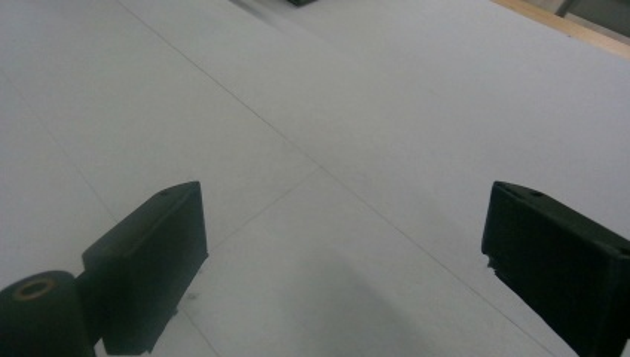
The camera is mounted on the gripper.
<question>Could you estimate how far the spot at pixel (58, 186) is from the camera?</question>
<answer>about 6.1 inches</answer>
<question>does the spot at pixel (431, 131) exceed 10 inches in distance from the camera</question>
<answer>no</answer>
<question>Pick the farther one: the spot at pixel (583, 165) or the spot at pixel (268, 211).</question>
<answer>the spot at pixel (583, 165)</answer>
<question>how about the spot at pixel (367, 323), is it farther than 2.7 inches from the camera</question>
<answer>yes</answer>
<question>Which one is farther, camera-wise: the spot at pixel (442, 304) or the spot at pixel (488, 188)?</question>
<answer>the spot at pixel (488, 188)</answer>
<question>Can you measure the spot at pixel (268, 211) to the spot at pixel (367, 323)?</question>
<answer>about 2.7 inches</answer>
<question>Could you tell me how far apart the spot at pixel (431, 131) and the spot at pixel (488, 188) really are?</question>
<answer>about 1.9 inches</answer>
